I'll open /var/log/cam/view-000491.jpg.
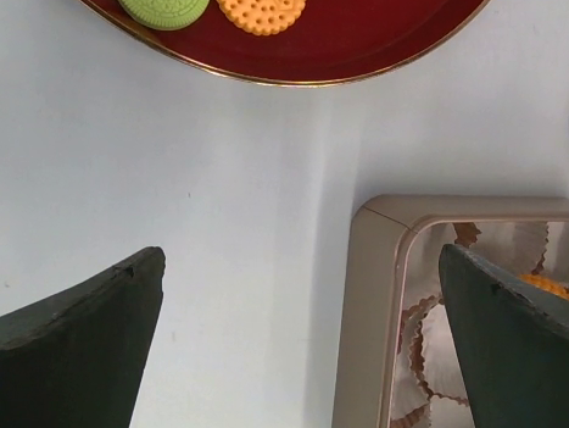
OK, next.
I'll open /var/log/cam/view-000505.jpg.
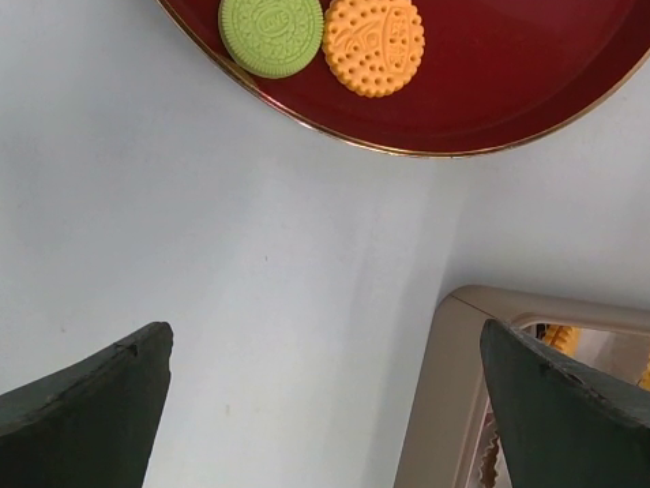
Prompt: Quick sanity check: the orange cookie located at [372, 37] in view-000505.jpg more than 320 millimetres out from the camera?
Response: No

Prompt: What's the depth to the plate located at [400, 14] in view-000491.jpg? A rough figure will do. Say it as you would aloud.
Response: Two hundred fifty-seven millimetres

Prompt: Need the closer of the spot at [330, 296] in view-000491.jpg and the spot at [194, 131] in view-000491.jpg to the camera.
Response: The spot at [194, 131] in view-000491.jpg

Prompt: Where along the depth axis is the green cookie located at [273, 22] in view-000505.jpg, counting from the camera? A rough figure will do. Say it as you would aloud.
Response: Two hundred thirty millimetres

